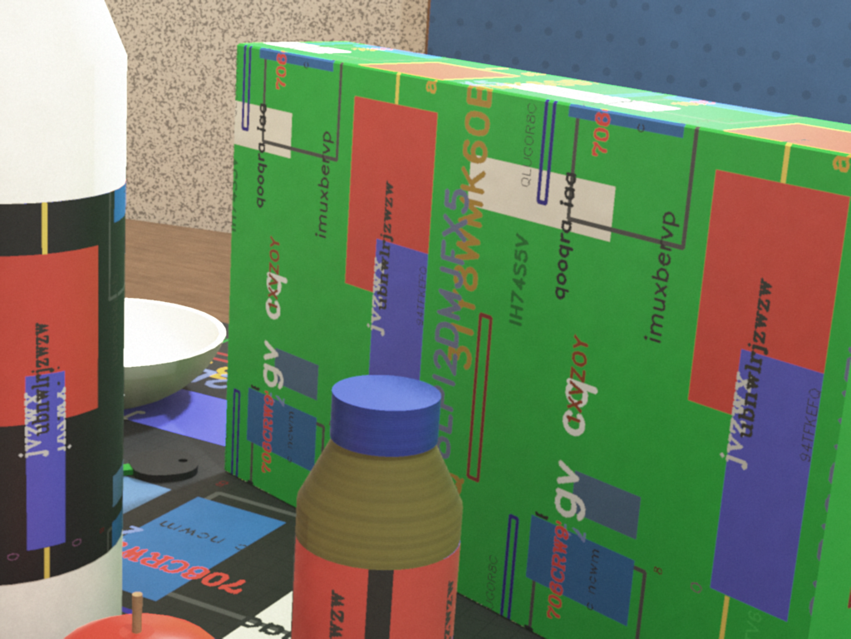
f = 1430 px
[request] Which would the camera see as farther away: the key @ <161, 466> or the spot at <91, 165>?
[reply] The key @ <161, 466>
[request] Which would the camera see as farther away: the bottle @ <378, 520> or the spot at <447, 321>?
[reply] The spot at <447, 321>
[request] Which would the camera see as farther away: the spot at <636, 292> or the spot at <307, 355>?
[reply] The spot at <307, 355>
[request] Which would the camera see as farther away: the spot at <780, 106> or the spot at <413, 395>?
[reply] The spot at <780, 106>
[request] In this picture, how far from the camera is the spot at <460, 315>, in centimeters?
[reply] 48.7 cm
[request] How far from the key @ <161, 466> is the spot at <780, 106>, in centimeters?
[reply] 100.2 cm
